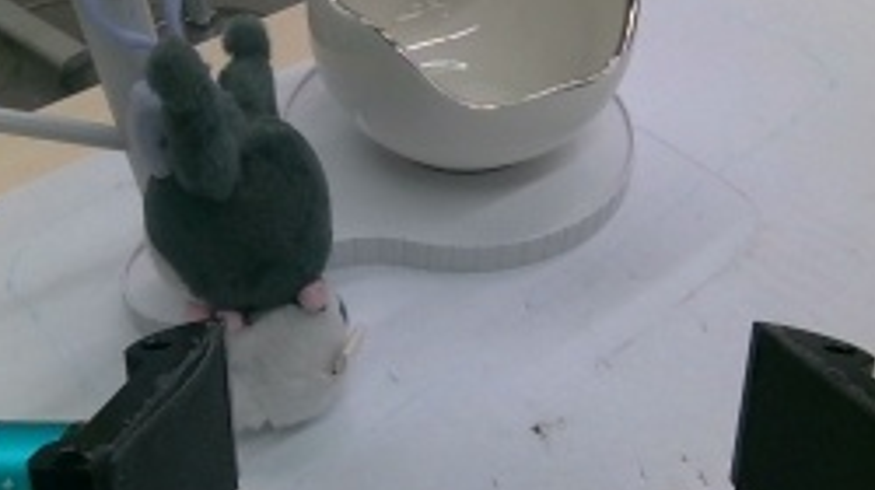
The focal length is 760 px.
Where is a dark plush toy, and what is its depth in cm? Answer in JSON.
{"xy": [239, 201], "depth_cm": 21.2}
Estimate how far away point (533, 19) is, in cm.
34.9
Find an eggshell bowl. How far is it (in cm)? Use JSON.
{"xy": [470, 5], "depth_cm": 36.0}
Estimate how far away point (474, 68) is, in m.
0.349
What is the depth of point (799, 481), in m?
0.090
